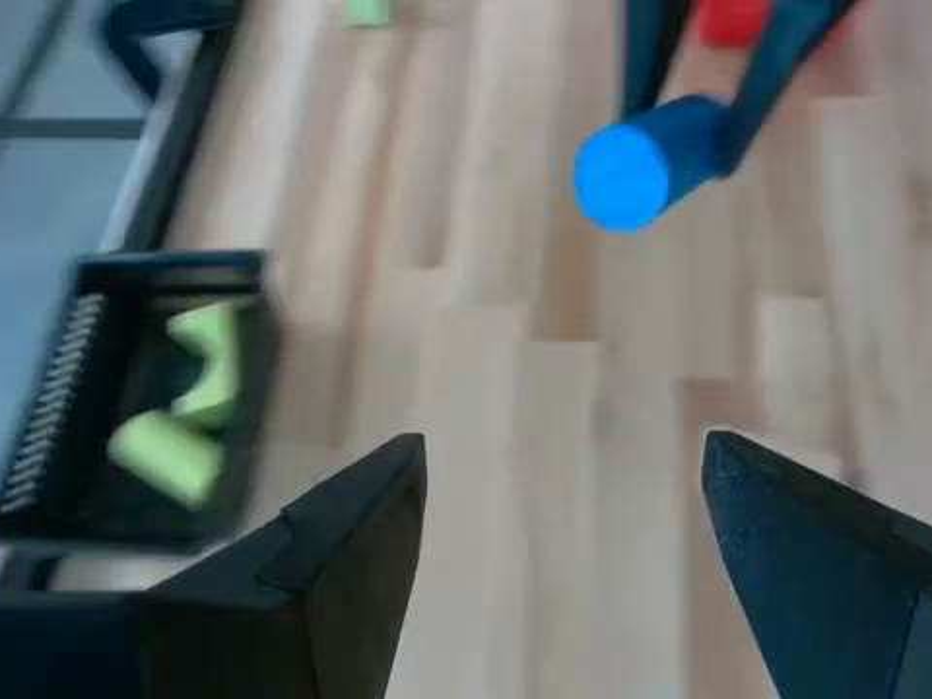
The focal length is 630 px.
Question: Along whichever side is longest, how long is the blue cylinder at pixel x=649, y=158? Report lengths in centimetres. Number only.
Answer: 4.9

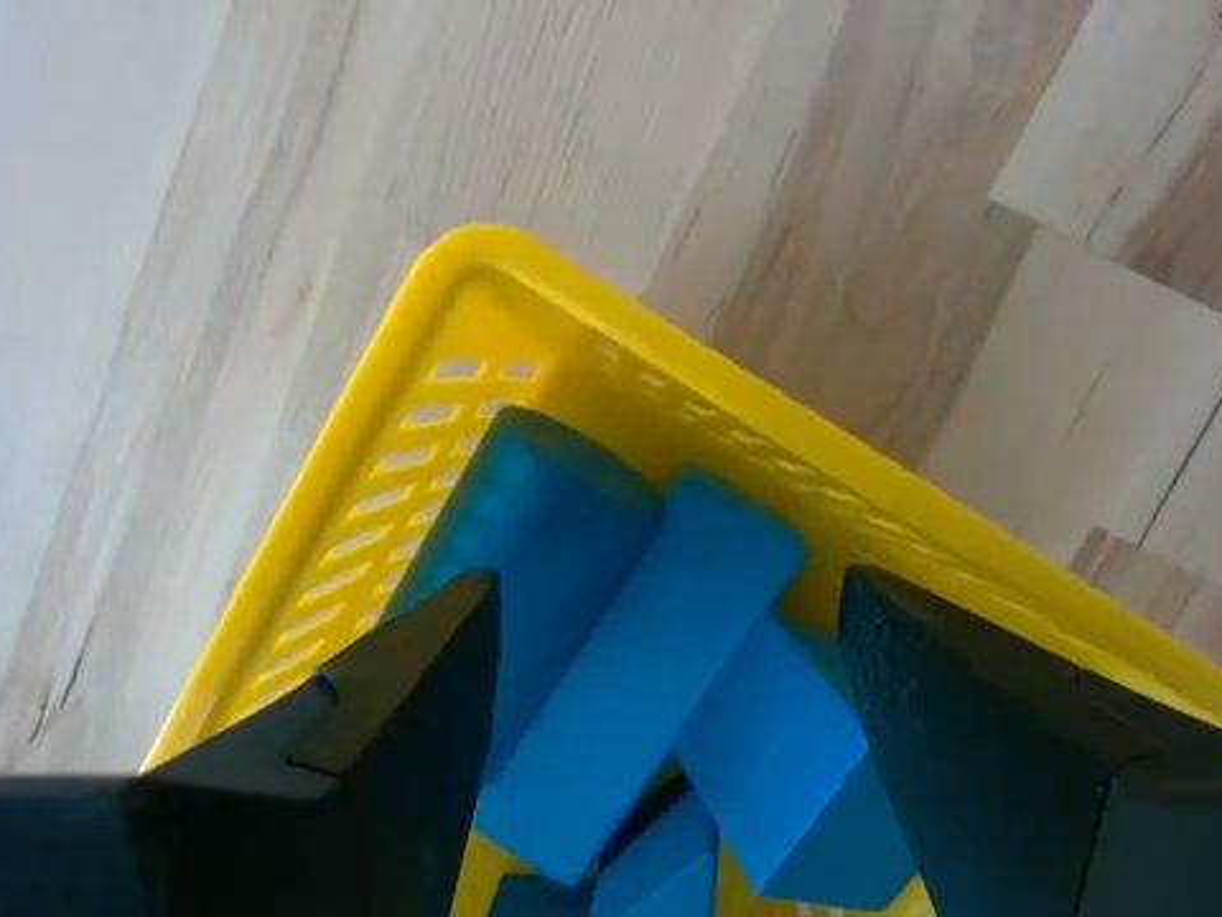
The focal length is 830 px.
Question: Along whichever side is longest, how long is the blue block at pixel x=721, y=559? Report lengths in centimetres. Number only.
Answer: 7.1

